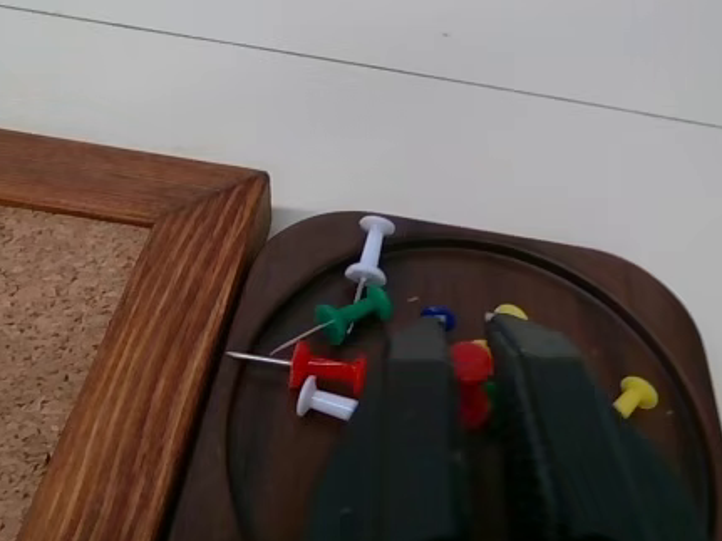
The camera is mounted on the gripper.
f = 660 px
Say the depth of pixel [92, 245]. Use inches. approx. 5 inches
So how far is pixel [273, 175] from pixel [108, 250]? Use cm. approx. 5 centimeters
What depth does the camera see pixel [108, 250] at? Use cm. approx. 13 centimeters
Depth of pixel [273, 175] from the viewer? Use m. approx. 0.16 meters
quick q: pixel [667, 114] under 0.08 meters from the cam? no
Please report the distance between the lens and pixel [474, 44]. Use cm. approx. 21 centimeters
